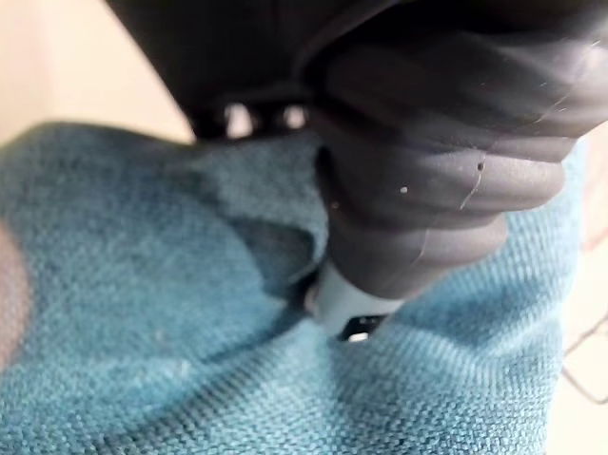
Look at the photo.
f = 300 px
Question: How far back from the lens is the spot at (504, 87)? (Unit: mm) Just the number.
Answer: 55

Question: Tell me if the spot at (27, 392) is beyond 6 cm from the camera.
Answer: yes

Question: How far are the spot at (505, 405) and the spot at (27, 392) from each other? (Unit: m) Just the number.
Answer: 0.138

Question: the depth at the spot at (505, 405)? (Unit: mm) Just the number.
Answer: 85

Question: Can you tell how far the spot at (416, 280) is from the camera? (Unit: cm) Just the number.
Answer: 7.1

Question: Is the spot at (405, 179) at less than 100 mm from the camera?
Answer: yes

